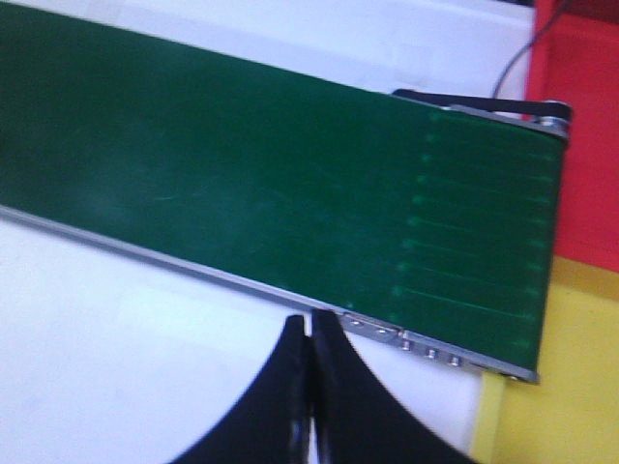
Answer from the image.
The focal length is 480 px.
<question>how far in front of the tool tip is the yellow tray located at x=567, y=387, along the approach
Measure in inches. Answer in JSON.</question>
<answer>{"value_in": 6.7}</answer>
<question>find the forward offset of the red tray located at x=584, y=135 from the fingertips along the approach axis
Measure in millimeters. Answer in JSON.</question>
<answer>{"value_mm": 289}</answer>
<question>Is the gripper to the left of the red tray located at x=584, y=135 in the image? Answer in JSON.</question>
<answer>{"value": true}</answer>
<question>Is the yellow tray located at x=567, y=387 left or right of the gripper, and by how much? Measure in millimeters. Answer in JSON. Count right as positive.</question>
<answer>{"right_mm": 173}</answer>
